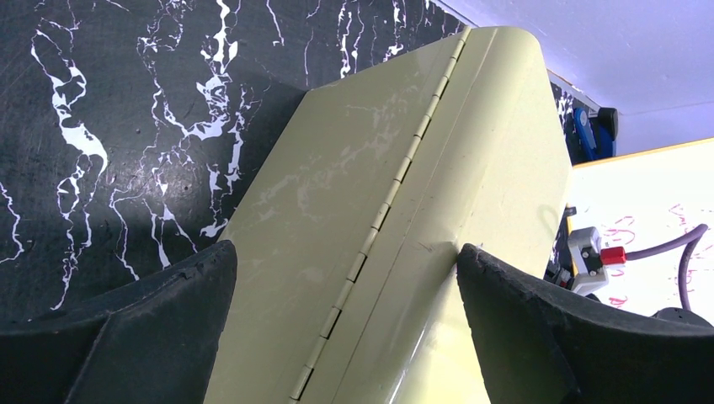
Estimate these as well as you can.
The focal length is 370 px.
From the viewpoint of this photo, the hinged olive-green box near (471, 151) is 16.0 centimeters away.
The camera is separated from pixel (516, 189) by 18.4 centimeters.
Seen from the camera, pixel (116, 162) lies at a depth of 24.5 centimeters.
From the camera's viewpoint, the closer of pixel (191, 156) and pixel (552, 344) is pixel (552, 344).
